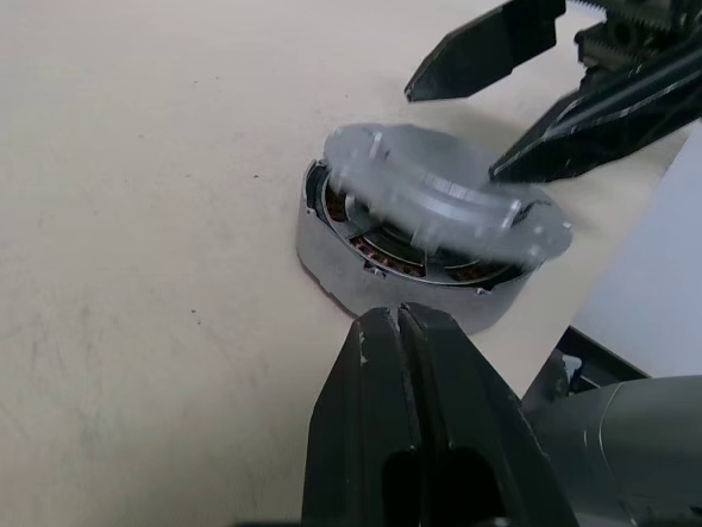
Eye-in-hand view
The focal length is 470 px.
1. What's the distance to the surface at (550, 338) from the camera position?
I'd say 17.3 cm.
2. What distance is the surface at (615, 187) from the camera at?
27.2 cm, roughly.
3. Quick one: the surface at (231, 496) or the surface at (258, 344), which is farther out from the camera?
The surface at (258, 344).
4. Compared with the surface at (551, 151), is the surface at (537, 451) farther from the camera? Yes or no?
No
5. Find the depth of the surface at (30, 243).
It's roughly 15.4 cm from the lens.
